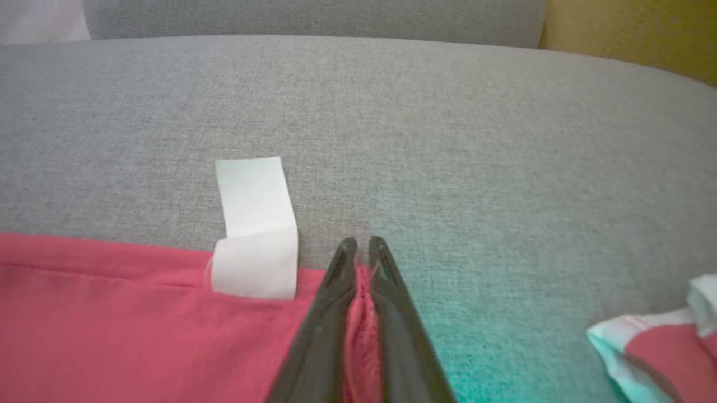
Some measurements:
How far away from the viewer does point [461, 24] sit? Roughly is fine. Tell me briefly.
Approximately 299 mm.
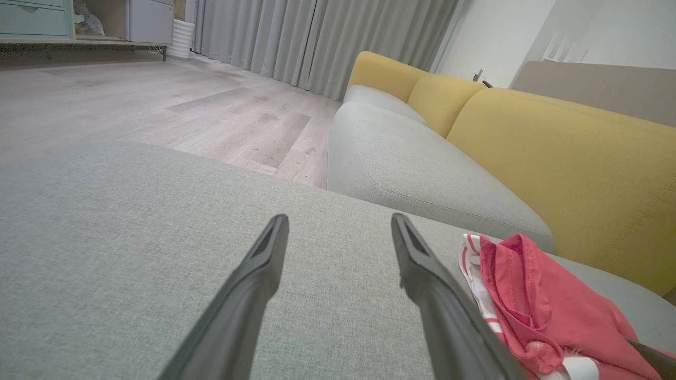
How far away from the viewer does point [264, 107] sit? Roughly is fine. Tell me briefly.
Approximately 2063 mm.
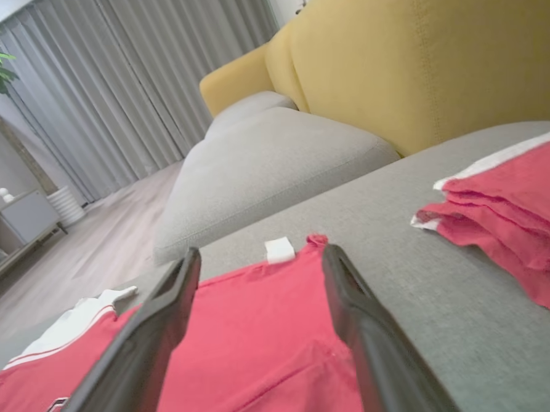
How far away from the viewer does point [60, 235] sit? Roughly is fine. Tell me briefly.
Approximately 2800 mm.
